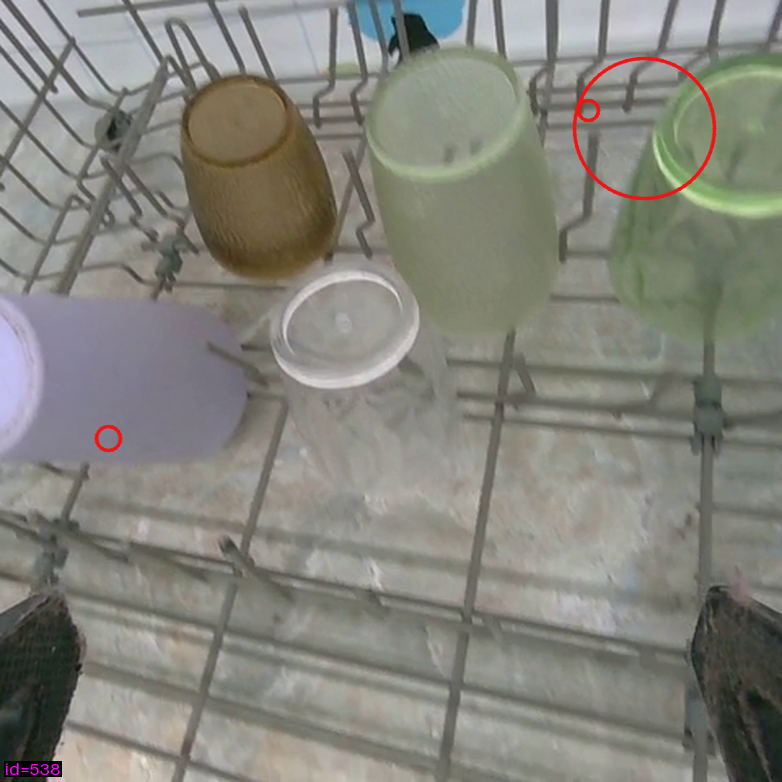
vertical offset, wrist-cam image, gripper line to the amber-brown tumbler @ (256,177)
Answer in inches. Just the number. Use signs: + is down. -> -1.4
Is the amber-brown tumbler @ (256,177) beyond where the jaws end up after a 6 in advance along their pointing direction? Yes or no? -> Yes.
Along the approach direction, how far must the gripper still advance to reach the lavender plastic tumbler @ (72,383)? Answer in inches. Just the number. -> 5.3
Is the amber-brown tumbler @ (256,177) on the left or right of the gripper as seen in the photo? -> left
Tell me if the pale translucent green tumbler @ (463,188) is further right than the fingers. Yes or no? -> Yes.
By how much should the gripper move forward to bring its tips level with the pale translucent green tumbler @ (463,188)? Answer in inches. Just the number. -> 6.3
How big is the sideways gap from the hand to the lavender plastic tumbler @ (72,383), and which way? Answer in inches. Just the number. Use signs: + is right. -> -4.4
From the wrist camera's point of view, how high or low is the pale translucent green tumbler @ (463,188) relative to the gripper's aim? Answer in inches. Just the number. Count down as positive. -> -1.6
